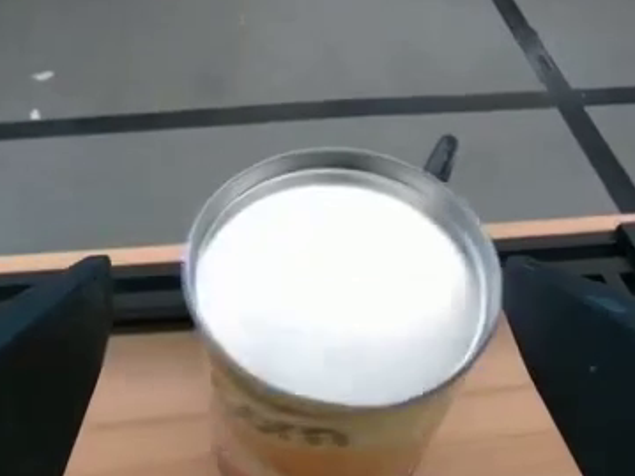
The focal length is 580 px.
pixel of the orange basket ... Orange basket not visible.
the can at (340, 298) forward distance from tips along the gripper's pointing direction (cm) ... 1.3
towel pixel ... Not in this picture.
